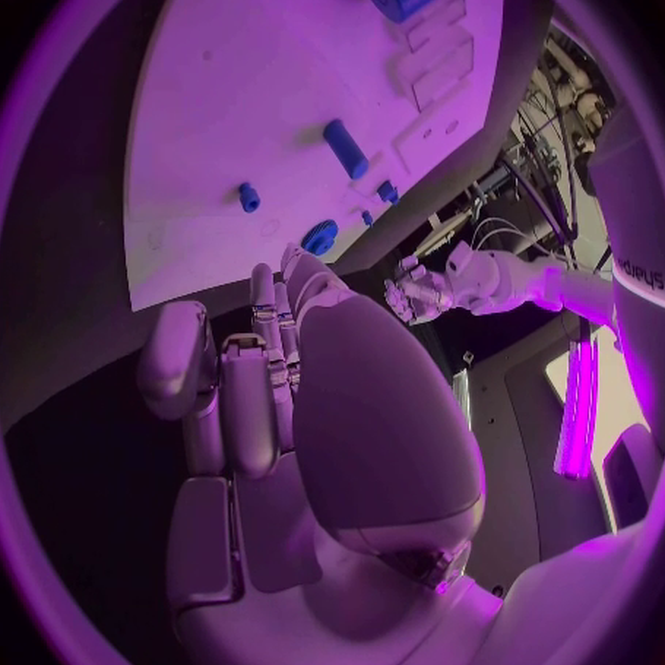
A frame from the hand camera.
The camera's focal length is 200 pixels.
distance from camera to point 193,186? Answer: Somewhere near 97 millimeters.
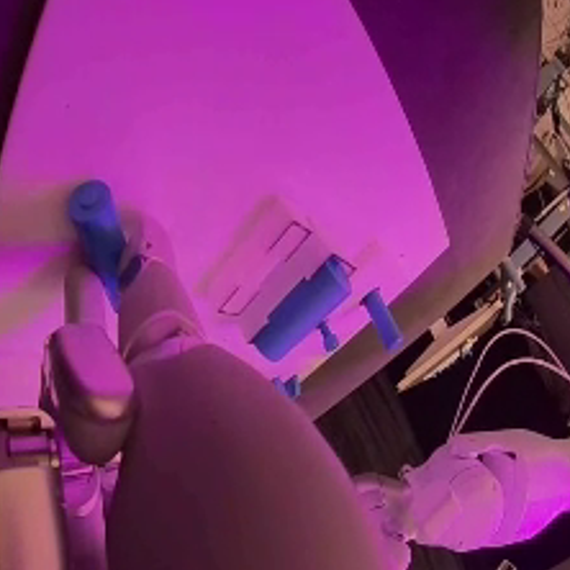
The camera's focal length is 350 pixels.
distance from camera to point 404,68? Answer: Somewhere near 155 millimeters.
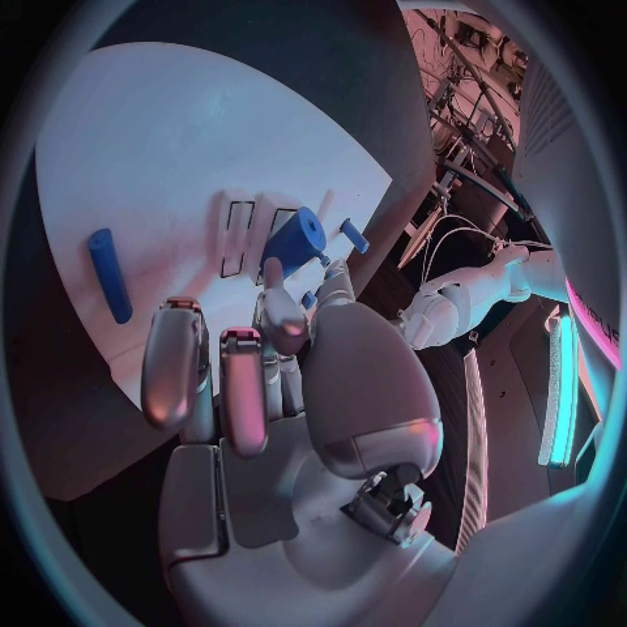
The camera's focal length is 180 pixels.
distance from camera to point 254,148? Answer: Somewhere near 92 millimeters.
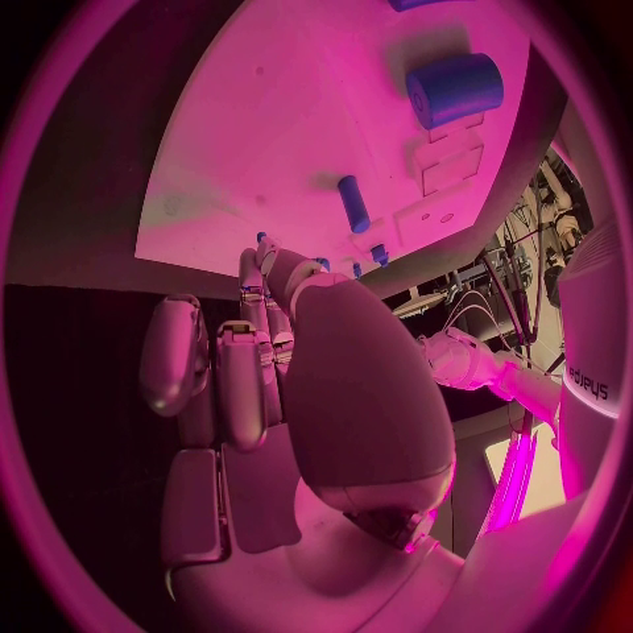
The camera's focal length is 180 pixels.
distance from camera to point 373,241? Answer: Somewhere near 250 millimeters.
